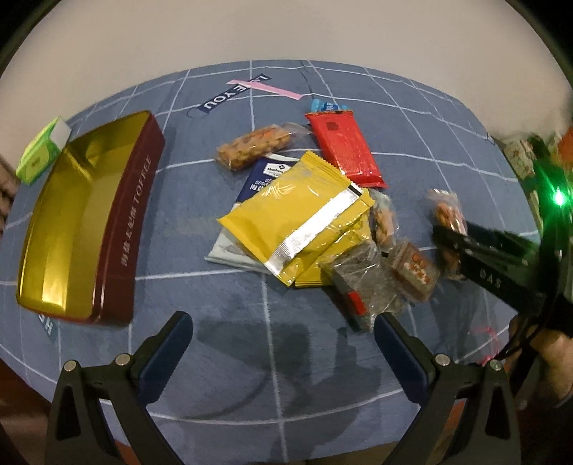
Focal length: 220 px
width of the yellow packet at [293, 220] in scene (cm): 6.3
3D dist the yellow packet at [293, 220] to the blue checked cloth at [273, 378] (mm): 118
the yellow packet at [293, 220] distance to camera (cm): 15.2
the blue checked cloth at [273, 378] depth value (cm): 14.3
